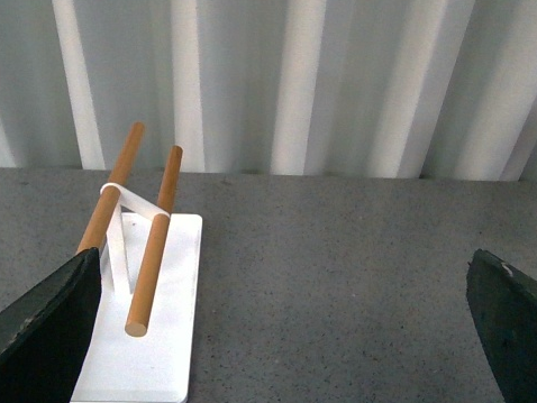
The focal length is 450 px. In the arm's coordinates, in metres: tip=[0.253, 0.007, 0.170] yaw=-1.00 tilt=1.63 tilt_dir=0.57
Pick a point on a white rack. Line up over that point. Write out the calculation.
White rack: at (144, 348)
Where the gripper would land: below the image
Error right in the image ≈ -0.087 m
Error up in the image ≈ 0.214 m
Image right, in the arm's axes = (cos(yaw), sin(yaw)) = (cos(-1.00), sin(-1.00)) = (0.540, -0.841)
Image up, in the arm's axes = (-sin(yaw), cos(yaw)) = (0.841, 0.540)
Move = error right · image right + error up · image up = -0.087 · (0.540, -0.841) + 0.214 · (0.841, 0.540) = (0.133, 0.189) m
New position = tip + move = (0.253, 0.007) + (0.133, 0.189) = (0.386, 0.196) m
Distance to move = √(0.133² + 0.189²) = 0.231 m
Lined up already (within 0.02 m)? 0.231 ≥ 0.02, so no
